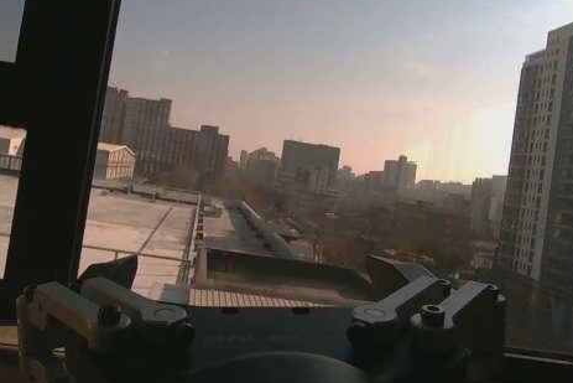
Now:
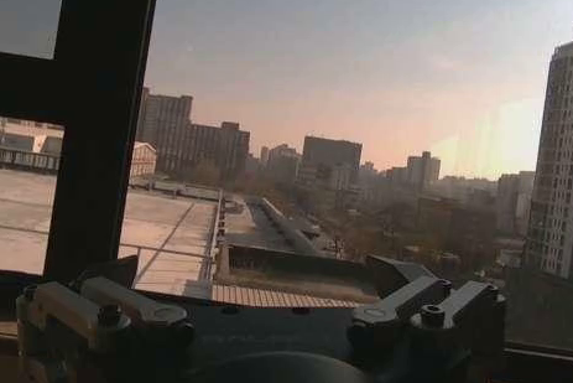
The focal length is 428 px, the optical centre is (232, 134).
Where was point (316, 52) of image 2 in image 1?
[294, 57]
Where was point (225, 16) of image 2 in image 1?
[205, 20]
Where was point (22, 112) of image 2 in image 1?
out of view
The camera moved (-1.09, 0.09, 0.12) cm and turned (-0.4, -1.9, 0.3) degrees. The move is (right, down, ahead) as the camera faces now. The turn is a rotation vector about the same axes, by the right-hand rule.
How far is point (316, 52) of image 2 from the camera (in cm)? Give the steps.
Same point in image 1: (294, 57)
Lens distortion: small
Corrected for the turn = (294, 57) rotated by (0.4, 1.9, -0.3) degrees = (308, 53)
Parallax in x = 308 - 316 = -8 px, too small to triangulate
Depth by eye ≈ 68.3 cm
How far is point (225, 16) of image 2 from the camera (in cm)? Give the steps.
Same point in image 1: (205, 20)
Lens distortion: small
Corrected for the turn = (205, 20) rotated by (0.4, 1.9, -0.3) degrees = (219, 17)
Parallax in x = 219 - 225 = -6 px, too small to triangulate
Depth by eye ≈ 68.3 cm
